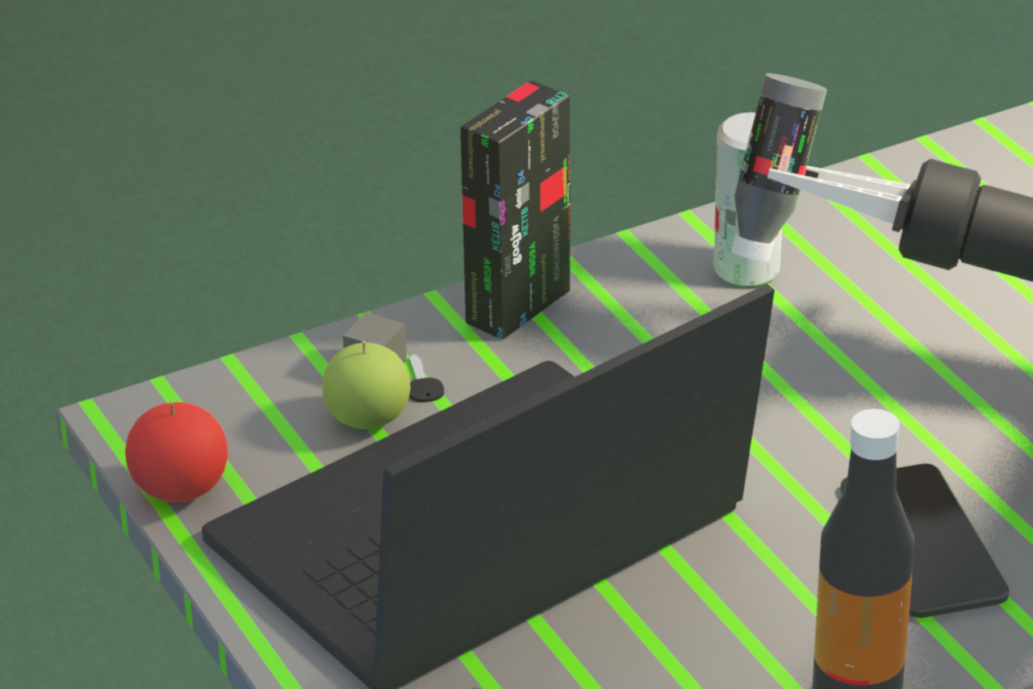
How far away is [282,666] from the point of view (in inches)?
83.39

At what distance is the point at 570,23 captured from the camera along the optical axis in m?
4.712

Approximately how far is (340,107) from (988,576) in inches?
97.42

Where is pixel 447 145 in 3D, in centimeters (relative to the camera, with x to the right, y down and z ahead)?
(-9.8, -28.2, 443.6)

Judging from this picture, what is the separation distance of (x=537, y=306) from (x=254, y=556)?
0.366 metres

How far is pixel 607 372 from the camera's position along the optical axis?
2041 millimetres

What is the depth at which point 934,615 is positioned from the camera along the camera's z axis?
2149 mm

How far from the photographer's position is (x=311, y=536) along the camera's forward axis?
87.07 inches

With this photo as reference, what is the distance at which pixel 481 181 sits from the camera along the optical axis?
2.349m

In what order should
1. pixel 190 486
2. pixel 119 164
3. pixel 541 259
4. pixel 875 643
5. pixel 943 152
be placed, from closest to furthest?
pixel 875 643
pixel 190 486
pixel 541 259
pixel 943 152
pixel 119 164

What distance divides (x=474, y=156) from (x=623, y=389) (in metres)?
0.339

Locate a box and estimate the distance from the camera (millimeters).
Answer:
[516, 208], 2367 millimeters

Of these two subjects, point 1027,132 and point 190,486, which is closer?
point 190,486

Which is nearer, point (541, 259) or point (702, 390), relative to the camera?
point (702, 390)

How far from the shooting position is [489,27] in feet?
15.436

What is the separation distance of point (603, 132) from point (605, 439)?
2403 millimetres

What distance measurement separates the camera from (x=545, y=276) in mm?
2437

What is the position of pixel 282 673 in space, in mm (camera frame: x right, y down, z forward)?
(-158, 222, 2112)

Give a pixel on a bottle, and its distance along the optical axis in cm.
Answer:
(778,151), 231.7 cm
